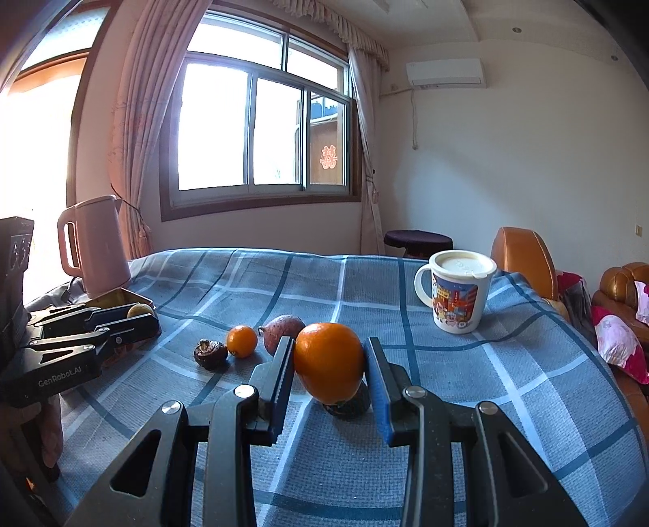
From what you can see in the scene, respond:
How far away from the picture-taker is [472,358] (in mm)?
252

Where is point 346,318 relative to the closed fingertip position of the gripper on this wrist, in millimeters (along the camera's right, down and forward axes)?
(26, 20, 223)

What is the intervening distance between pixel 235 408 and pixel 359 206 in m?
2.477

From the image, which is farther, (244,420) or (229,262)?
(229,262)

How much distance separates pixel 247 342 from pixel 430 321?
0.261 m

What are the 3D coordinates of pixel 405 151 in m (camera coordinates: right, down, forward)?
(0.803, -1.307, 2.222)

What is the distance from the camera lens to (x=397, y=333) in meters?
0.322

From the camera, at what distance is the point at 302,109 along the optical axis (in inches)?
65.16

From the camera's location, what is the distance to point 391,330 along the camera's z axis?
327 millimetres

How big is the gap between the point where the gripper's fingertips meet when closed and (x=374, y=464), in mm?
107

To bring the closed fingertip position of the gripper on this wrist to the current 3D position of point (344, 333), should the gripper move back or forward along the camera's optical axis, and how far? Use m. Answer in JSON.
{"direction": "back", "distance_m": 0.019}

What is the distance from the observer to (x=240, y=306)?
0.384 meters

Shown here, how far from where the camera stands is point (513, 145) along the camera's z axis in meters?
1.502

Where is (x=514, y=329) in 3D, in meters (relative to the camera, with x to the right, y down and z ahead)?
(0.247, 0.066, 0.257)

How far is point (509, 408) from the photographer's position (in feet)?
0.538

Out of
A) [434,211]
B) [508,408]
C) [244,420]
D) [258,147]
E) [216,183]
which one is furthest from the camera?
[434,211]

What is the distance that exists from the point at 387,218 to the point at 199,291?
2.416 meters

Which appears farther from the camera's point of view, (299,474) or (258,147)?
(258,147)

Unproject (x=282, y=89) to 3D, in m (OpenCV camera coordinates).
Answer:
(-0.342, -1.465, 1.486)

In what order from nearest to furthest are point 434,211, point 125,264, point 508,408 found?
point 508,408 < point 125,264 < point 434,211

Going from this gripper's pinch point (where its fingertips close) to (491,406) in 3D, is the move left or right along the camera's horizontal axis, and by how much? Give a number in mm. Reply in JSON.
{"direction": "right", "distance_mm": 52}

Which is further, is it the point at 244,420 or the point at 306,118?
the point at 306,118

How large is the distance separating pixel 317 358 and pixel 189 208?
137.5cm

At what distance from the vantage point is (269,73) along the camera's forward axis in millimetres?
1304

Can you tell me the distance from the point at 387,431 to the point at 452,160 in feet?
8.234

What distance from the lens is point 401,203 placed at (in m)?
2.425

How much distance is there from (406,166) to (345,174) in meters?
0.651
